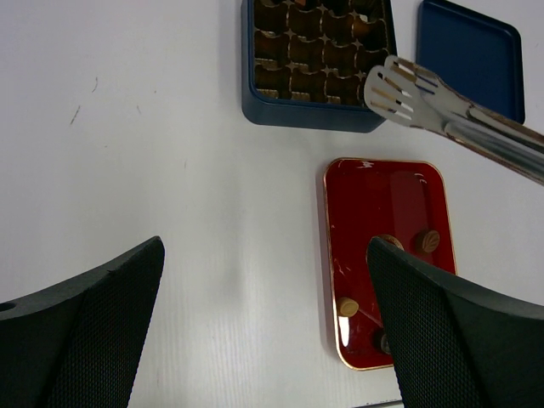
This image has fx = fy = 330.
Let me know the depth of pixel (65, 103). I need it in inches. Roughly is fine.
14 in
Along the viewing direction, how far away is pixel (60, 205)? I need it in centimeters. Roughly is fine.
33 cm
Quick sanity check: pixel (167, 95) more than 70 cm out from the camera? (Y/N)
N
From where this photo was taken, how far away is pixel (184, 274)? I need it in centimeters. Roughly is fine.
35 cm
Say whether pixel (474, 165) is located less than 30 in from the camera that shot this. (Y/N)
Y
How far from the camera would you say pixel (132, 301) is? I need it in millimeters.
115 mm
